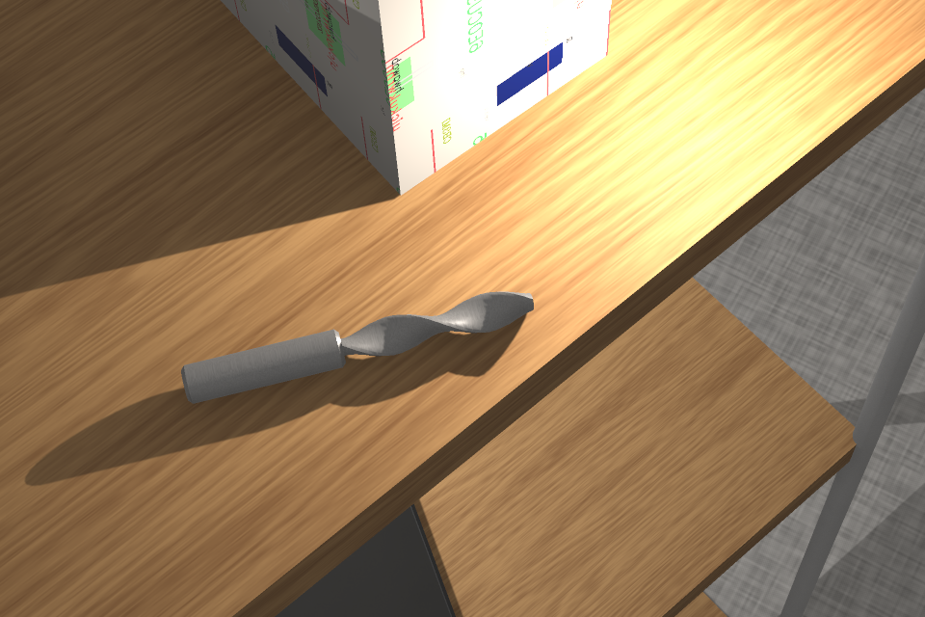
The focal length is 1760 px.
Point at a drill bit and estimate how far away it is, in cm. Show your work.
Pixel: (335, 348)
Opposite edges: (184, 385), (533, 301)
Size in the image = √((533 − 184)² + (385 − 301)²) = 359 px
Physical size ≈ 8.1 cm
Depth = focal length × physical size ÷ size in the image = 1760 × 8.1 ÷ 359 = 39.7 cm
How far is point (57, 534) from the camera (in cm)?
38.9
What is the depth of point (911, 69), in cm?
44.2
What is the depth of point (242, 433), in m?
0.40
